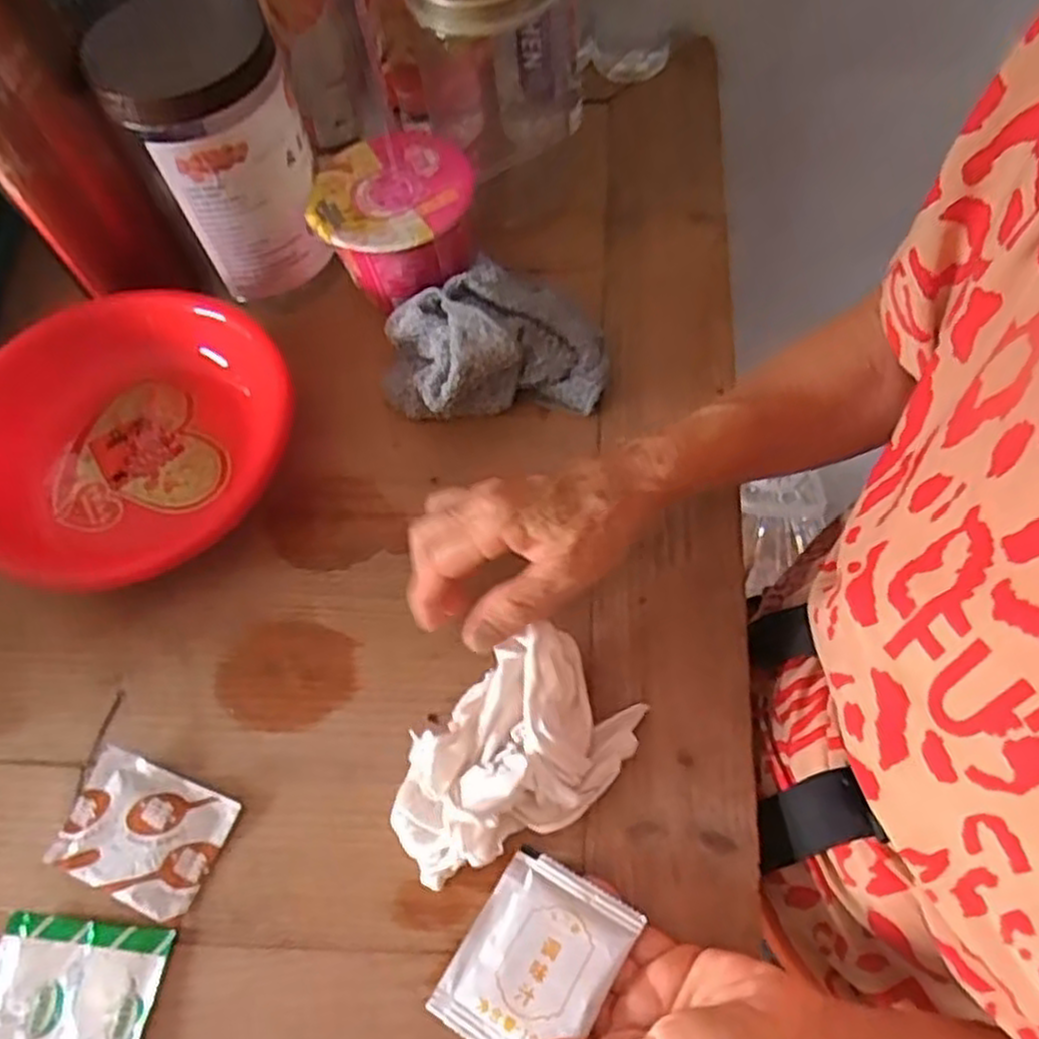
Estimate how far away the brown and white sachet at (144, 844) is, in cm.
38.0
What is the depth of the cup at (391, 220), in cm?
49.5
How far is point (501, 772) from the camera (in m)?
0.34
